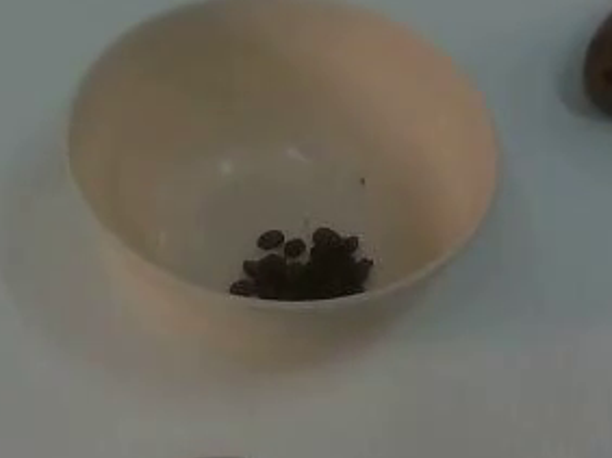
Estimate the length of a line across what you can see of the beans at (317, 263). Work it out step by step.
Real size ≈ 4.6 cm
Edges: (244, 263), (372, 263)
Apparent size = 372 - 244 = 128 px
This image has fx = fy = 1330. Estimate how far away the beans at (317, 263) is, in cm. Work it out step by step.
Depth = focal length * real size / apparent size = 1330 * 4.6 / 128 = 47.8 cm
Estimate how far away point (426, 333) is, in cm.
47.4
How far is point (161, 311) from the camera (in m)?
0.454
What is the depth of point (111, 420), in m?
0.451
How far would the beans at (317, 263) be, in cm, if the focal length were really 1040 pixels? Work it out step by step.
Depth = focal length * real size / apparent size = 1040 * 4.6 / 128 = 37.4 cm
